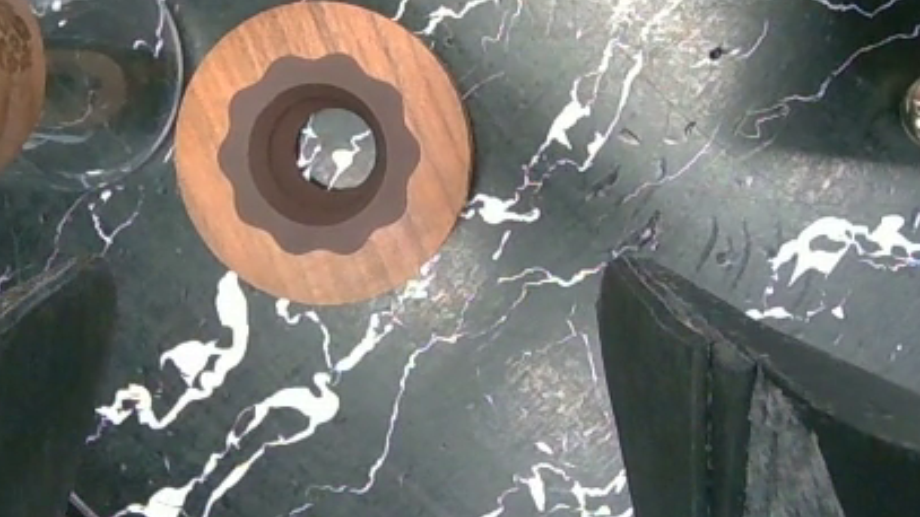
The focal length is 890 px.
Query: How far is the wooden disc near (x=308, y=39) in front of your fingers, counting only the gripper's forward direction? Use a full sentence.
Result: The forward distance from the fingertips along the approach axis to the wooden disc near (x=308, y=39) is 5.3 inches.
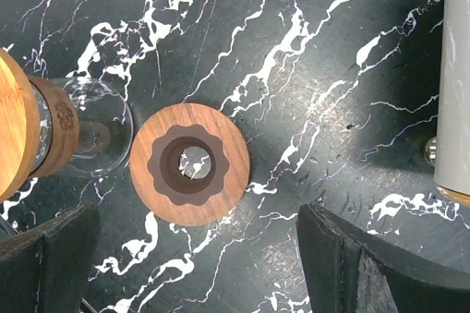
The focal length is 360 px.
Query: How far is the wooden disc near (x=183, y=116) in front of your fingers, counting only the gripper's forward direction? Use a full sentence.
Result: The forward distance from the fingertips along the approach axis to the wooden disc near (x=183, y=116) is 5.3 inches.
